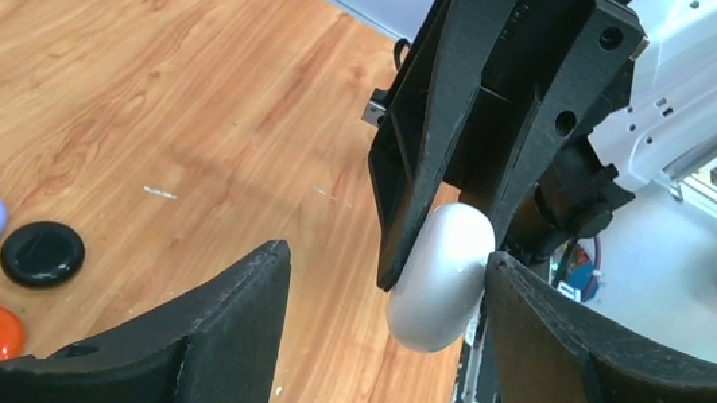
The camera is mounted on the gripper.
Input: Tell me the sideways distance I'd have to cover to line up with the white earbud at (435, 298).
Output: right: 0.6 inches
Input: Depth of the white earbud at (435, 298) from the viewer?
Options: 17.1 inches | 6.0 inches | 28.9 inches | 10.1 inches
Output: 6.0 inches
